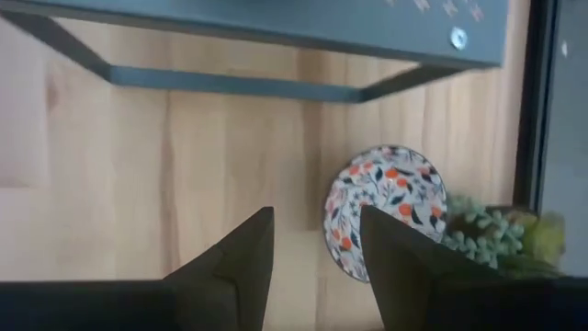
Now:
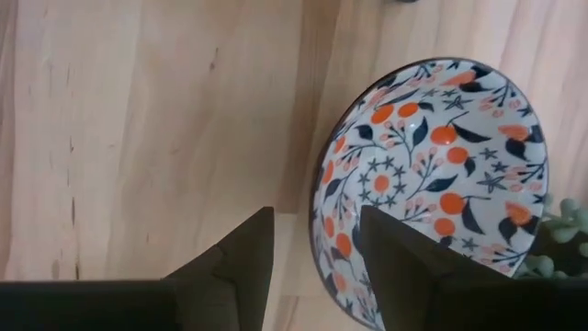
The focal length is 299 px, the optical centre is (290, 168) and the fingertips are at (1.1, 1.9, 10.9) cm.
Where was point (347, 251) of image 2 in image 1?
[349, 246]
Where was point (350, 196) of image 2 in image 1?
[346, 216]
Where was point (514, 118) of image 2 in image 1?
[419, 164]
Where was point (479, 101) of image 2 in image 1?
[401, 158]
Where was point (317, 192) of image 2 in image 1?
[325, 221]
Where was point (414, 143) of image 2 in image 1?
[377, 180]
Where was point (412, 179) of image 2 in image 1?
[380, 199]
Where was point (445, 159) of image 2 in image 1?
[396, 185]
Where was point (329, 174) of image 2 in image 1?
[331, 207]
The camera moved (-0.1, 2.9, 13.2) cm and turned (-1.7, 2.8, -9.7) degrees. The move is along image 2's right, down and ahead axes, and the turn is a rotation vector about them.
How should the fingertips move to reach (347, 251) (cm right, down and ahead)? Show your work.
Same point in image 1: (349, 246)
Lens distortion: small, but the shift is too small to rely on once the turn is undone
Depth ≈ 15.5 cm
Right of the camera = (x - centre x) × depth / focal length = (347 - 290) × 15.5 / 299 = 3.0 cm
Down from the camera = (y - centre y) × depth / focal length = (251 - 168) × 15.5 / 299 = 4.3 cm
Offset = (right, down, depth) - fingertips = (3.0, 4.3, 15.5) - (1.1, 1.9, 10.9) = (1.9, 2.4, 4.6) cm
Would closing now pinch that exact spot? no
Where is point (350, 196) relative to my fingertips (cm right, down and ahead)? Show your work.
Same point in image 1: (346, 216)
Lens distortion: small
Corrected for the turn = (346, 216) rotated by (1.7, -2.8, 9.7) degrees = (323, 214)
Parallax in x = 323 - 350 = -27 px
Pixels from centre = 323 - 290 = 33 px
Depth = (focal length × move right - pixels from centre × move ahead) / parallax = (299 × (-0.1) - 33 × 13.2) / (-27) = (-29.9 - 435.6) / (-27) = -465.5 / (-27) = 17.2 cm
Right of the camera = (x - centre x) × depth / focal length = (350 - 290) × 17.2 / 299 = 3.5 cm
Down from the camera = (y - centre y) × depth / focal length = (196 - 168) × 17.2 / 299 = 1.6 cm
Offset = (right, down, depth) - fingertips = (3.5, 1.6, 17.2) - (1.1, 1.9, 10.9) = (2.4, -0.3, 6.3) cm
Would closing now pinch that exact spot? no
